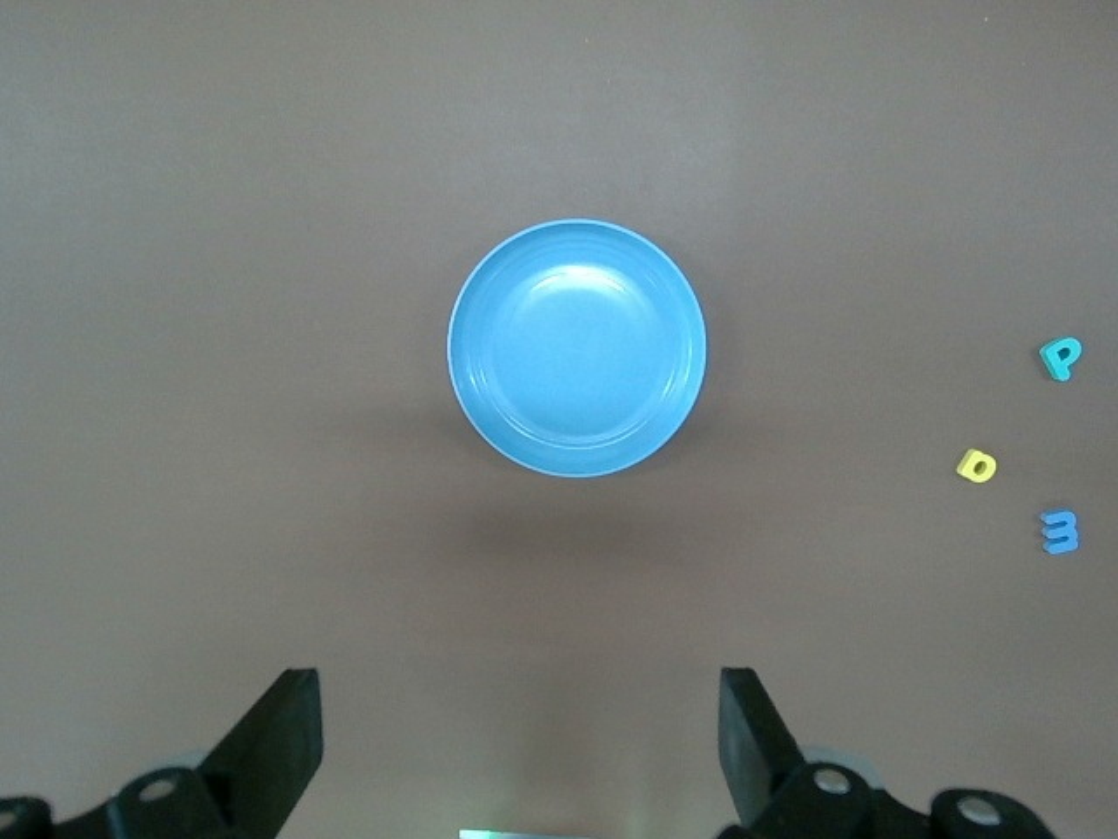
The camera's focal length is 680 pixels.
the blue plate width estimate (inches):
8
